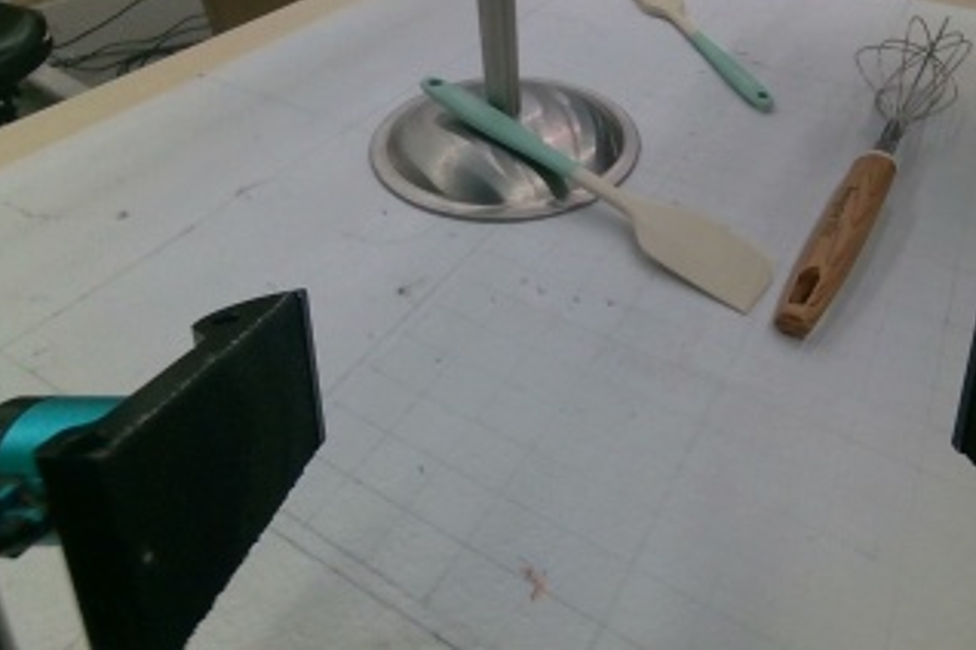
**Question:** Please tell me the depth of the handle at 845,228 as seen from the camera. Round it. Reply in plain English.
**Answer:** Estimated at 29 cm.

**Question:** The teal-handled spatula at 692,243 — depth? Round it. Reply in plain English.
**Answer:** About 30 cm from the camera.

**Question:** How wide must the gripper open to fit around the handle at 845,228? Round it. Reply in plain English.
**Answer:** 2 cm wide.

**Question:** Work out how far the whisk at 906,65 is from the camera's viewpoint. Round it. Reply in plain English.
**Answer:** 46 cm or so.

